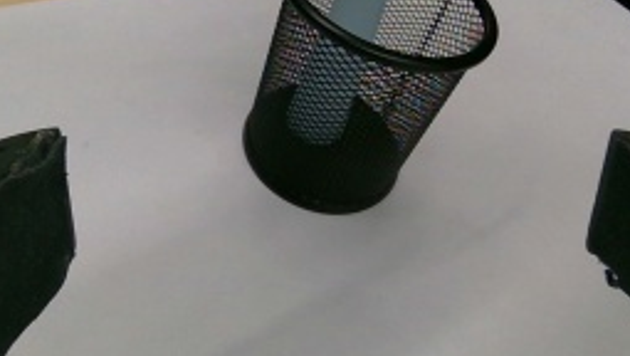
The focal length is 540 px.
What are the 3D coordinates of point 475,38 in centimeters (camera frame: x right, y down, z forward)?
(6.6, -5.8, 22.1)

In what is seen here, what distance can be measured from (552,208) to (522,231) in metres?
0.029

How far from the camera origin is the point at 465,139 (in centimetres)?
31.8

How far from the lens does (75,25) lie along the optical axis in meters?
0.292

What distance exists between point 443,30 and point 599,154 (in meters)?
0.163

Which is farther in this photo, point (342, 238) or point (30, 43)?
point (30, 43)

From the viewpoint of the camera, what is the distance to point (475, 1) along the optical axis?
22.6cm

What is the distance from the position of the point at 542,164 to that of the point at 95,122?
0.251 m

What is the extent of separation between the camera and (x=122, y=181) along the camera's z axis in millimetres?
239

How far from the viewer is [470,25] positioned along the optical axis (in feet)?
0.745

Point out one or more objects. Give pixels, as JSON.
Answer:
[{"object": "mesh cup", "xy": [366, 87]}]

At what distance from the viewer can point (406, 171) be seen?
11.38 inches

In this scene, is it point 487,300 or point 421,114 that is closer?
point 421,114

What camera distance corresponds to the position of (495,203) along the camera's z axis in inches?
11.50

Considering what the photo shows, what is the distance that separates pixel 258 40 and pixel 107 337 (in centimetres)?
19.4

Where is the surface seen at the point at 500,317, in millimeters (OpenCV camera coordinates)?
(84, 63, 249)

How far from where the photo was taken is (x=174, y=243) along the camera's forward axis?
0.748ft

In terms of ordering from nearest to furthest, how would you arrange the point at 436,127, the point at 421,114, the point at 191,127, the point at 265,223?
the point at 421,114, the point at 265,223, the point at 191,127, the point at 436,127
